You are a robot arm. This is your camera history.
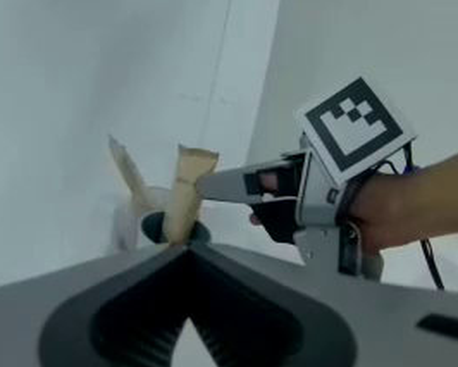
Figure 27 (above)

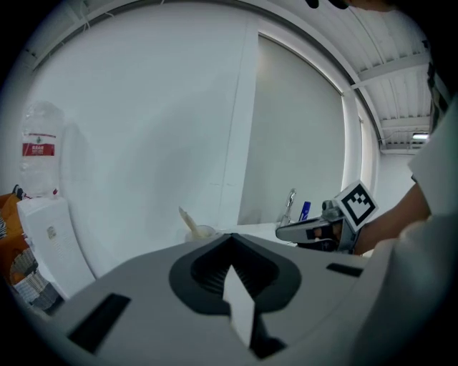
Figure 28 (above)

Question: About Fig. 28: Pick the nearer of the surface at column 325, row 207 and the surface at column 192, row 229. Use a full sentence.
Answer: Weighing the surface at column 325, row 207 against the surface at column 192, row 229 for camera distance, the nearer is the surface at column 325, row 207.

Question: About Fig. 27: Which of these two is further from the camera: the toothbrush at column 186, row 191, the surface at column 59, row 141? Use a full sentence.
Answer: Of the toothbrush at column 186, row 191 and the surface at column 59, row 141, the more remote from the camera is the surface at column 59, row 141.

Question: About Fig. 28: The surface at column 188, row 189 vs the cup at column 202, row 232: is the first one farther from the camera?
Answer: Yes

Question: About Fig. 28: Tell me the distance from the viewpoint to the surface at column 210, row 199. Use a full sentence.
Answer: As far as I can tell, the surface at column 210, row 199 is 458 millimetres from the camera.

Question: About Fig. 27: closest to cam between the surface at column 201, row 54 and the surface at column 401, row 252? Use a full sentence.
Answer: In the comparison between the surface at column 201, row 54 and the surface at column 401, row 252, the closer to the camera is the surface at column 201, row 54.

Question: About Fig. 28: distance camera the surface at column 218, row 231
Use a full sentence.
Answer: The camera sees the surface at column 218, row 231 at a depth of 456 millimetres.

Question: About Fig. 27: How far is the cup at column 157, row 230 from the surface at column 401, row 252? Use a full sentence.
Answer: In the real scene, the cup at column 157, row 230 and the surface at column 401, row 252 are separated by 572 millimetres, point to point.

